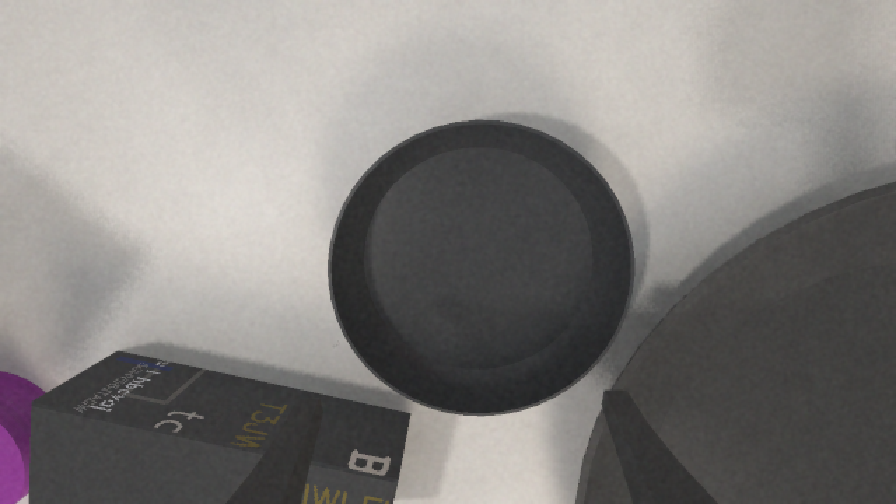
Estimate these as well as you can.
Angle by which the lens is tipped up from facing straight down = 13 deg
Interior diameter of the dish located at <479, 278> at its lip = 3.5 inches
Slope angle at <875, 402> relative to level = 0 deg
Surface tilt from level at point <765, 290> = 22 deg
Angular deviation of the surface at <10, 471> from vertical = 90 deg
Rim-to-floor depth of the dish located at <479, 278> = 0.7 inches
